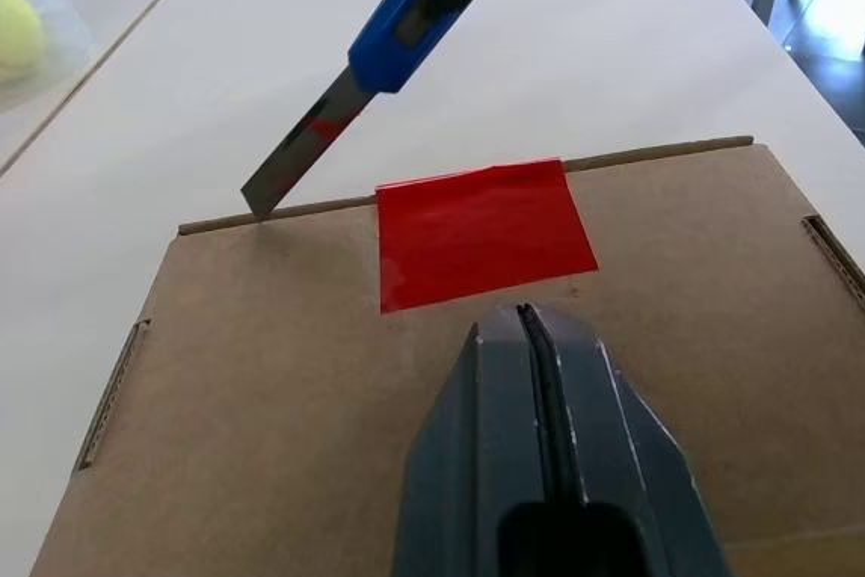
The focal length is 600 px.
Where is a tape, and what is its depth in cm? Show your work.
Location: (479, 233)
Opposite edges: (379, 250), (578, 215)
Size in the image = √((578 − 379)² + (250 − 215)²) = 202 px
Actual size ≈ 4.4 cm
Depth = focal length × actual size / size in the image = 600 × 4.4 / 202 = 13.1 cm
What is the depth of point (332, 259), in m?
0.13
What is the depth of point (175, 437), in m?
0.10
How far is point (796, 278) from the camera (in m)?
0.11
